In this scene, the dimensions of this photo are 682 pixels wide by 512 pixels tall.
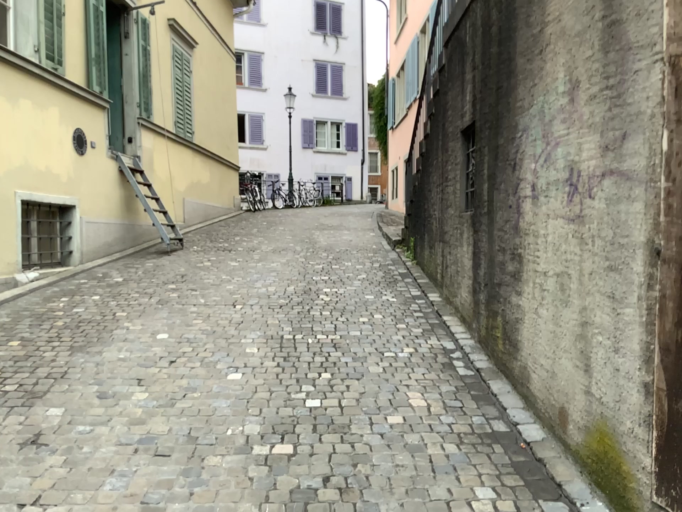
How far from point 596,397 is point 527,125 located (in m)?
1.63

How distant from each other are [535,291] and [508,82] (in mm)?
1402

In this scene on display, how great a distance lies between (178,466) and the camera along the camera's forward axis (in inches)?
106

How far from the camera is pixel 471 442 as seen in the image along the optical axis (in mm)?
3014

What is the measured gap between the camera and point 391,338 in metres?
4.70

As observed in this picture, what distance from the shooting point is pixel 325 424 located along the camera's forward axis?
3.17m

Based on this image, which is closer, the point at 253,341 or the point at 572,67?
the point at 572,67

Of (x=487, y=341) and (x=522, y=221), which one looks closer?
(x=522, y=221)

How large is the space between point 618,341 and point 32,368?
355 cm

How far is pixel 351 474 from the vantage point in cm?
267

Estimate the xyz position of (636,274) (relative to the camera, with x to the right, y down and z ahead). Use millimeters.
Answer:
(1148, 70, 2135)

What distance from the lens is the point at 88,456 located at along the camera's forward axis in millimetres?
2738

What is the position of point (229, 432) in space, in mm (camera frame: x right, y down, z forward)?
(-577, 953, 3041)

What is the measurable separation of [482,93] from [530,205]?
142cm

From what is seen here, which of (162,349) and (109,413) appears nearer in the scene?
(109,413)

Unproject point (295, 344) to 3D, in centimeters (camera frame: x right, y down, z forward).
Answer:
(-32, 71, 453)

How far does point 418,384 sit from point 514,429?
0.80 metres

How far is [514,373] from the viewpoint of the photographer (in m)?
3.53

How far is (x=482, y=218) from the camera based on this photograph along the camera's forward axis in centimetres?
427

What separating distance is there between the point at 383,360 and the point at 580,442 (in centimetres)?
177

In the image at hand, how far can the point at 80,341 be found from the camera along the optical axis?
4.48m

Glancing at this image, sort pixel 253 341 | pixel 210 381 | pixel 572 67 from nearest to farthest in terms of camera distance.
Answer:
pixel 572 67
pixel 210 381
pixel 253 341

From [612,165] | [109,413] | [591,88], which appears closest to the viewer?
[612,165]
